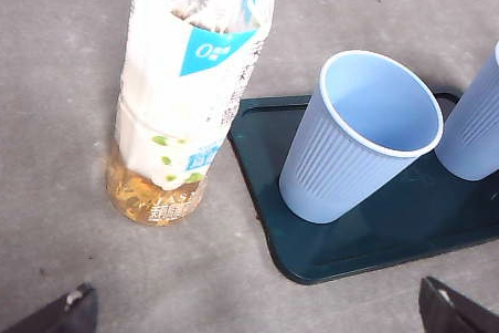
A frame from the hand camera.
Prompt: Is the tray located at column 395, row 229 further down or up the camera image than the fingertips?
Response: up

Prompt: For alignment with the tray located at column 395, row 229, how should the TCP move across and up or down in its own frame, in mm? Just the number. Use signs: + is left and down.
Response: -104, 105

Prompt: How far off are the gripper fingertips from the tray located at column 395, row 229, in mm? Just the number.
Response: 287

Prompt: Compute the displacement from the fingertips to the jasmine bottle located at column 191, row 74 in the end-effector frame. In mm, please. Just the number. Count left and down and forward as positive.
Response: 31, -35, 117

